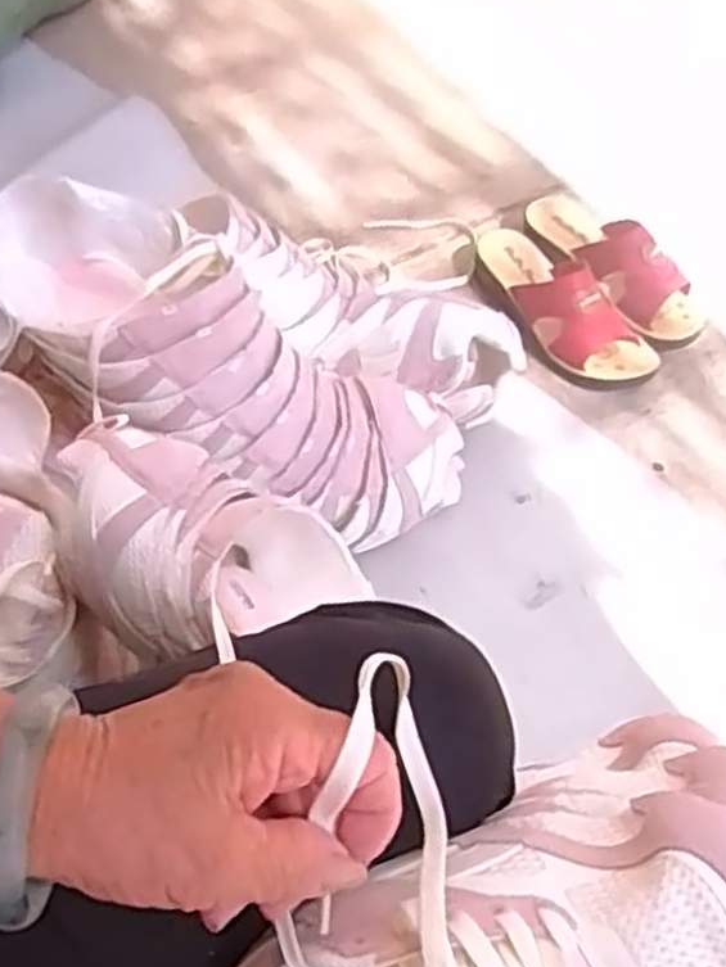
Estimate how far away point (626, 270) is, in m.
0.994
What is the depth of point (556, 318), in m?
0.948
